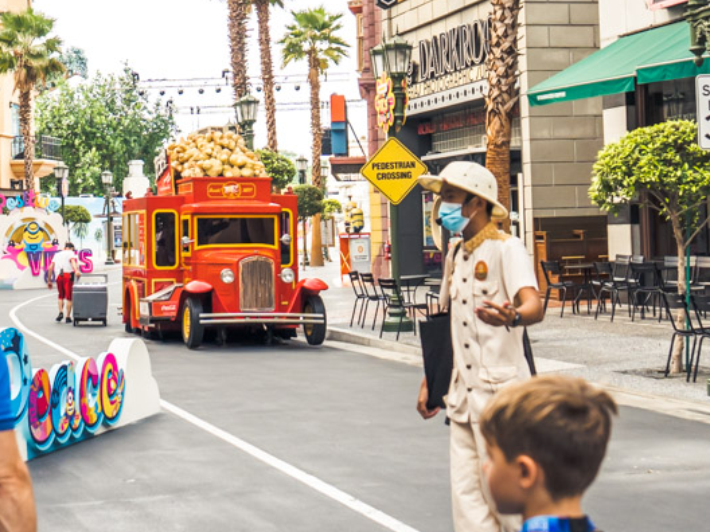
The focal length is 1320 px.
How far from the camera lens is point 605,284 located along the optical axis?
2627 centimetres

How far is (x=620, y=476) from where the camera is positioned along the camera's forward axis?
969 cm

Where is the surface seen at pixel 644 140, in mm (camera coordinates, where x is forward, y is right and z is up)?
(17095, 3586, 1567)

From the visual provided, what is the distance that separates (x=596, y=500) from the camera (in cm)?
868

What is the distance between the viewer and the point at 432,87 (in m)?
34.5

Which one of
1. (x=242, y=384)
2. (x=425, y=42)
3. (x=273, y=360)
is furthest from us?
(x=425, y=42)

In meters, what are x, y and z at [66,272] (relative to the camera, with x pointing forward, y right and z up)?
(27.72, -6.14, -0.13)

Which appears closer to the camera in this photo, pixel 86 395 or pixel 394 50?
pixel 86 395

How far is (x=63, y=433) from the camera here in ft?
36.2

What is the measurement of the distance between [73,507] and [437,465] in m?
2.96

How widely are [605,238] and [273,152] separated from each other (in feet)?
40.8

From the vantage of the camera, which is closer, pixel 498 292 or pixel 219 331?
pixel 498 292

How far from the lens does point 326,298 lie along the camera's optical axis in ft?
120

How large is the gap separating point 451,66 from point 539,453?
1234 inches

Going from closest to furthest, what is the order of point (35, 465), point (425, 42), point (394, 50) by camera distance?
point (35, 465)
point (394, 50)
point (425, 42)

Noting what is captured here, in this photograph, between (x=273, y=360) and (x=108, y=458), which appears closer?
(x=108, y=458)

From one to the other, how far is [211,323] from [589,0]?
14.1 meters

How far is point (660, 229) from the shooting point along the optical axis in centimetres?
2649

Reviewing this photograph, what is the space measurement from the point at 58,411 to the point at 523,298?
614cm

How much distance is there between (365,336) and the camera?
22.7 m

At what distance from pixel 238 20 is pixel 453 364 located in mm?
34604

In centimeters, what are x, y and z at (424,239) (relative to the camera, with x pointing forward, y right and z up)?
(3759, 190, 73)

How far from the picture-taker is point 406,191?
21055 mm
